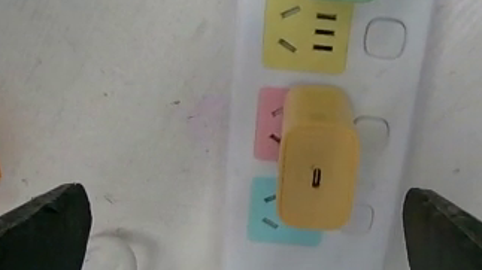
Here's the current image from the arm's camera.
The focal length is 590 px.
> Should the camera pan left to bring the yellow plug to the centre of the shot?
No.
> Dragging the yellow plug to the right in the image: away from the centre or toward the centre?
Away from the centre.
